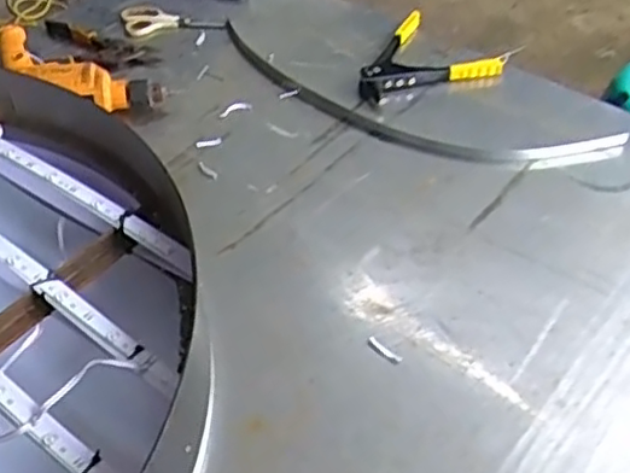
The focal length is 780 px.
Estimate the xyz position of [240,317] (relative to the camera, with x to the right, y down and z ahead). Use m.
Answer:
(-0.091, 0.100, 0.942)

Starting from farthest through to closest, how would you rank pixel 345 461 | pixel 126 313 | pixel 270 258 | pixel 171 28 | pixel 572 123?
pixel 171 28 > pixel 572 123 > pixel 270 258 > pixel 126 313 > pixel 345 461

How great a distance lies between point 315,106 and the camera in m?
1.292

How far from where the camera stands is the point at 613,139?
1.214 m

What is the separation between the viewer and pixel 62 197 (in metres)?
0.958

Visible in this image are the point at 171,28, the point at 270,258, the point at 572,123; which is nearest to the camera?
the point at 270,258

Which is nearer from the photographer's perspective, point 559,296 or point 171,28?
point 559,296

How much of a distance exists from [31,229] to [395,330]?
0.497 m

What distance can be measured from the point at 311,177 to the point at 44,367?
48.8cm

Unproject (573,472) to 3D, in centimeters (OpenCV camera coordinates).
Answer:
(27.2, 24.8, 82.1)

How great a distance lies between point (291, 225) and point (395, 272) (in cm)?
16.0

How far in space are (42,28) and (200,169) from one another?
53.2cm

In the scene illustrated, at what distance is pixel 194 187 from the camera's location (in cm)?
112.4

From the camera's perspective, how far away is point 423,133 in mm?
1277

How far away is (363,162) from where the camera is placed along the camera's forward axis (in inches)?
46.93

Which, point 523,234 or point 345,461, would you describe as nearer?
point 345,461

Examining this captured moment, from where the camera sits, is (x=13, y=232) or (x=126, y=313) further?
(x=13, y=232)

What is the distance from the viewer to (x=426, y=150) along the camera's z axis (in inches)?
47.15

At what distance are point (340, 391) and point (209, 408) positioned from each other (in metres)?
0.150

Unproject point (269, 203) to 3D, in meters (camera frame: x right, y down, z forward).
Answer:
(-0.065, -0.048, 1.112)

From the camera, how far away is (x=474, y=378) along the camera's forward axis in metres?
0.890

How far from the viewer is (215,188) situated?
44.73 inches

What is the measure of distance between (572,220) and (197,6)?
2.772 ft
